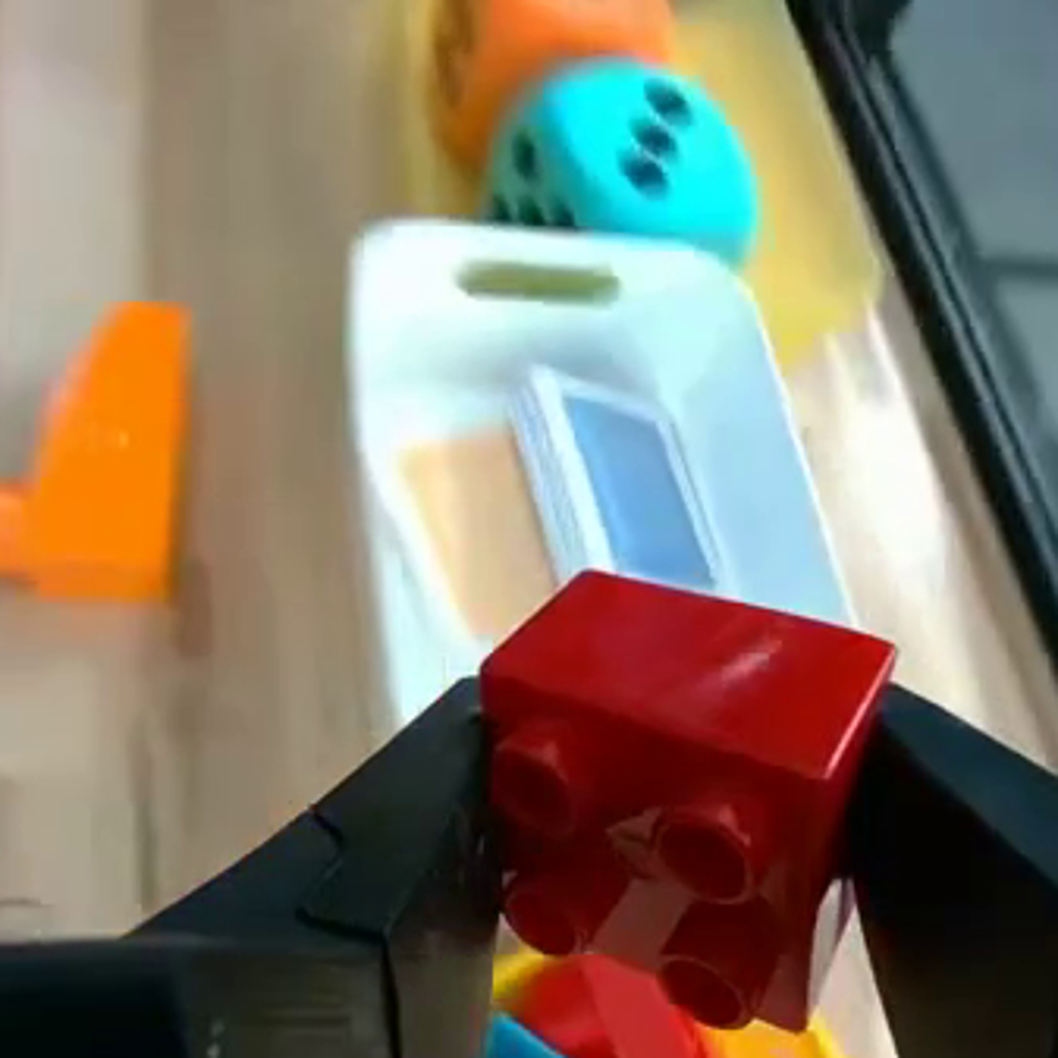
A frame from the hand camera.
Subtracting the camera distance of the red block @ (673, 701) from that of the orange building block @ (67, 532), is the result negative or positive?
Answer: positive
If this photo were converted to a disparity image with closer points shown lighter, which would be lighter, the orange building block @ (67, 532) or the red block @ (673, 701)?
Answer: the red block
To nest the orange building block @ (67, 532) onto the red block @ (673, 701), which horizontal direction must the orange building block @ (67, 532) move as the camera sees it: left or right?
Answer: right
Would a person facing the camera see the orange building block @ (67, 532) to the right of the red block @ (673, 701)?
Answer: yes
